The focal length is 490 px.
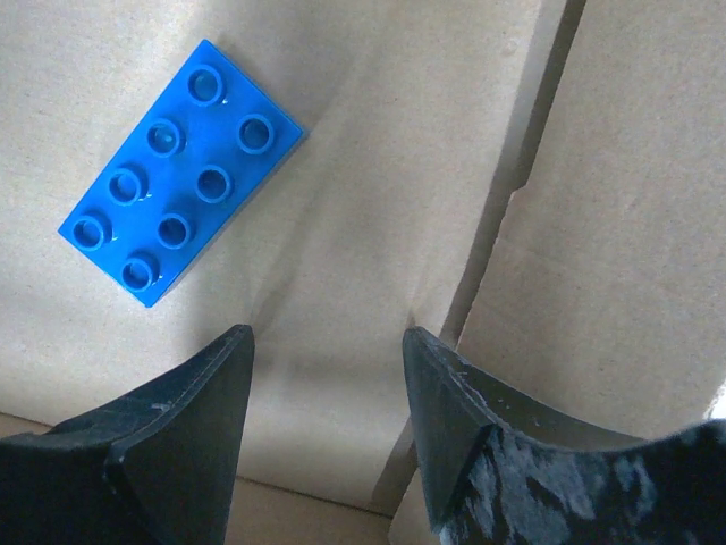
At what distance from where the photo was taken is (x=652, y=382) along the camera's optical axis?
0.09 m

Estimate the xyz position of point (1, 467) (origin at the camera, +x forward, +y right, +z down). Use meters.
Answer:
(0.040, -0.032, 0.017)

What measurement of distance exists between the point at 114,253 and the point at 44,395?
0.07 metres

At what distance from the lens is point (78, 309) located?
0.502ft

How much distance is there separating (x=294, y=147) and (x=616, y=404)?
0.321 ft

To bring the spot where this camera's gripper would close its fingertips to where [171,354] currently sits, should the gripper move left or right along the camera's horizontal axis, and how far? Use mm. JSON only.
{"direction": "left", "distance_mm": 52}

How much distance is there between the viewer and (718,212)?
0.09 metres

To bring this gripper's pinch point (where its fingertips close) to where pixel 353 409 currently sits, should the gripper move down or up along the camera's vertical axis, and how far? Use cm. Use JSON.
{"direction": "down", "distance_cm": 2.5}

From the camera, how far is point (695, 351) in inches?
3.46

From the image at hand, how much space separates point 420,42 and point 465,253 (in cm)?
6.1

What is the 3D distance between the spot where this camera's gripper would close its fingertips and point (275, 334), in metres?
0.02

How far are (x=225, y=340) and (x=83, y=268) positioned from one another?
0.200 ft

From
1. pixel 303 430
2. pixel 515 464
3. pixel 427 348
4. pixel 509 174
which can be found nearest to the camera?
pixel 515 464

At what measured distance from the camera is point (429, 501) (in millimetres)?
116

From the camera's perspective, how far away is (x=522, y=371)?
0.12 meters

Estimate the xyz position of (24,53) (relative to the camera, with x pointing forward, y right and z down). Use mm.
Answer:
(134, -97, -63)

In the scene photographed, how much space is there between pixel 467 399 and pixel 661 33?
84 mm

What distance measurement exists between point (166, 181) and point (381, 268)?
6.7cm

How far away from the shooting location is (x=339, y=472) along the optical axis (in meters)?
0.17

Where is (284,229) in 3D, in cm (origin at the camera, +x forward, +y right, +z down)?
(14.7, -2.4, -1.3)

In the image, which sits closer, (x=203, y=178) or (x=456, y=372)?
(x=456, y=372)

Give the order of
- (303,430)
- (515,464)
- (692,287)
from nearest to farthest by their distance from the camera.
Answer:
(515,464)
(692,287)
(303,430)

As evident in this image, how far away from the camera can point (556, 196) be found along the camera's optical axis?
0.12 m

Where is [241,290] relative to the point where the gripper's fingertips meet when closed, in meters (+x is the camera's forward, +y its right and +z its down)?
(0.003, -0.028, -0.015)

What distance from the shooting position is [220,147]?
127 millimetres

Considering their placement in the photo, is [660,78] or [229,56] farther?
[229,56]
